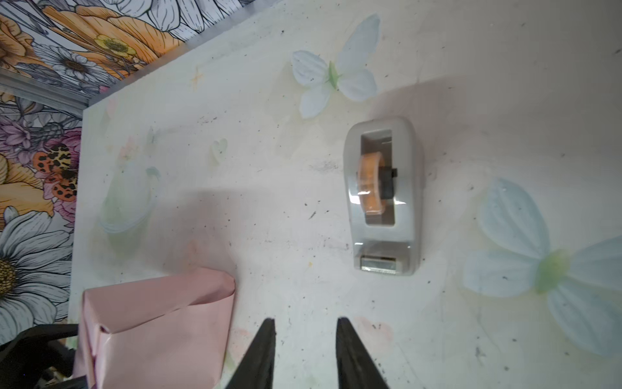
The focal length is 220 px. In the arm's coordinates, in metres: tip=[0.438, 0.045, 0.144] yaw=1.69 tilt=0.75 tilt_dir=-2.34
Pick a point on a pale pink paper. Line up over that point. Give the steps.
Pale pink paper: at (154, 326)
Spot straight below the gripper: (373, 273)
Offset right in the picture ≈ -0.181 m
Offset up in the picture ≈ -0.044 m
Picture right, in the arm's axes = (cos(yaw), sin(yaw)) = (cos(1.69), sin(1.69)) = (-0.119, 0.993)
Picture up, in the arm's axes = (-sin(yaw), cos(yaw)) = (-0.993, -0.119)
Move = offset right * picture right + offset up * picture up = -0.181 * (-0.119, 0.993) + (-0.044) * (-0.993, -0.119) = (0.065, -0.174) m
Target = tip + move = (0.438, 0.045) + (0.065, -0.174) = (0.503, -0.129) m
Distance to move = sqrt(0.065^2 + (-0.174)^2) = 0.186 m
Lined up before the move (within 0.02 m)? 0.186 >= 0.02, so no
